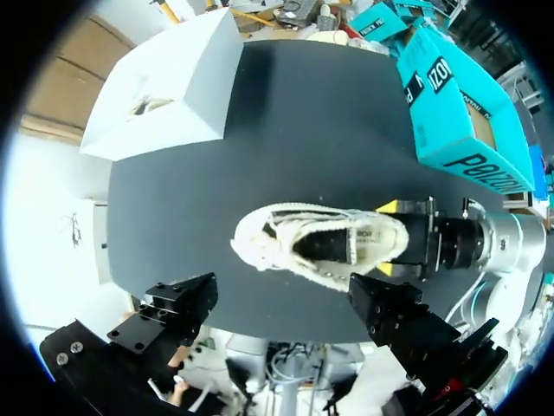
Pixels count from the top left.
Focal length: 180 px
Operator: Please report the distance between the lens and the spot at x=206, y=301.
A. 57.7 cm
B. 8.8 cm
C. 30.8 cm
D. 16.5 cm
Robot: B
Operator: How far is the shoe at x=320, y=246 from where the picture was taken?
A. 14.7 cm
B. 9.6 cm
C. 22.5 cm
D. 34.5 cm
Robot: C
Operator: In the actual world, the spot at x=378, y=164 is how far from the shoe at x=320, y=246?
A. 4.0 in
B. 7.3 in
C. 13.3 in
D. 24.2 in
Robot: B
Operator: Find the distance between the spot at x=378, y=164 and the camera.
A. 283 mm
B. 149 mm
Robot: A
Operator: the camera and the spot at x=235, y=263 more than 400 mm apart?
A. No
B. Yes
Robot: A
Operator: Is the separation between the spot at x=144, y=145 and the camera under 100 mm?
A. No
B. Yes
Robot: A
